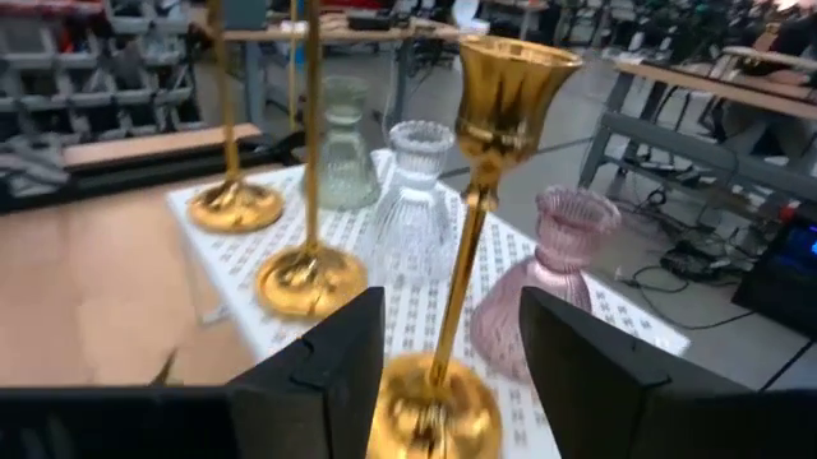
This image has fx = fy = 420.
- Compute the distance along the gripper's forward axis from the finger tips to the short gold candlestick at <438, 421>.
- Approx. 4.1 cm
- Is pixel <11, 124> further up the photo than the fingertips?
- Yes
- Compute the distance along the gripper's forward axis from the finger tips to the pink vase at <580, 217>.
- Approx. 9.0 cm
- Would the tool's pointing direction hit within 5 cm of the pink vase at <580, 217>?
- No
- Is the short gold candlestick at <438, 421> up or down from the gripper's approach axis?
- Down
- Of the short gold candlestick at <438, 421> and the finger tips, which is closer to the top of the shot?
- The finger tips
